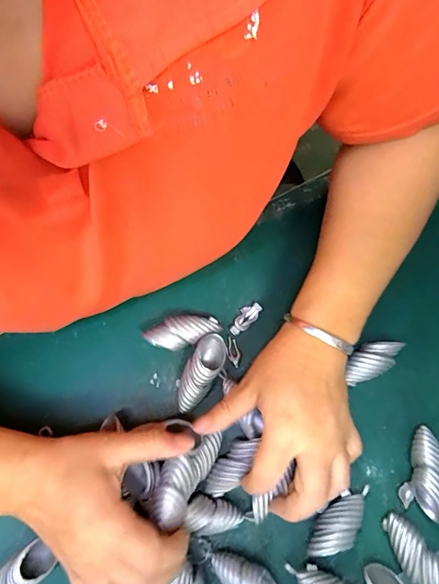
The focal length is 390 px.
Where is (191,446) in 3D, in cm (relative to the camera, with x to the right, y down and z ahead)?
(-2.0, 11.2, 28.1)

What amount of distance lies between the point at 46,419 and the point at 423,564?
1.031ft

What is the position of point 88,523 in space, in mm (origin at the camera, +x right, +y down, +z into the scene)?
(-82, 145, 243)

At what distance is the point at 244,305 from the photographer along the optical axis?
0.351 m

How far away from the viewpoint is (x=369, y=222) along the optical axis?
27.0 centimetres

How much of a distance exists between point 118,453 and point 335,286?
0.193m

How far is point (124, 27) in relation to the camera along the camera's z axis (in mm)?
134

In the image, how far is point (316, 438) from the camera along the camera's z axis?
0.860 feet

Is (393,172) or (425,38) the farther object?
(393,172)

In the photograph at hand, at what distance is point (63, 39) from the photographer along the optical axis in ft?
0.446

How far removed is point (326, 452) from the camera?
264mm

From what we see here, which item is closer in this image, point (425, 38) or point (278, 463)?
point (425, 38)

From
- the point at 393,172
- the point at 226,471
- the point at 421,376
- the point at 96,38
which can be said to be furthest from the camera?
the point at 421,376

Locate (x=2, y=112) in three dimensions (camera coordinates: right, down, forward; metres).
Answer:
(-0.088, -0.072, 0.156)

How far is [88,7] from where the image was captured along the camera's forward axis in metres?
0.128

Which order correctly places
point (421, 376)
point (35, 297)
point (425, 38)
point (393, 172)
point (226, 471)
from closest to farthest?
point (425, 38), point (35, 297), point (393, 172), point (226, 471), point (421, 376)

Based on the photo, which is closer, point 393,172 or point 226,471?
point 393,172

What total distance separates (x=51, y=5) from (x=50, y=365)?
0.283 m

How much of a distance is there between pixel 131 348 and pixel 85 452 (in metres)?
0.101

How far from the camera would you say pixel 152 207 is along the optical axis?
0.714 ft

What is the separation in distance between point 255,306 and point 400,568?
23.0cm

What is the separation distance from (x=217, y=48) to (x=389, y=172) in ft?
0.546

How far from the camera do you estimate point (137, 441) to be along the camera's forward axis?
27.4 cm
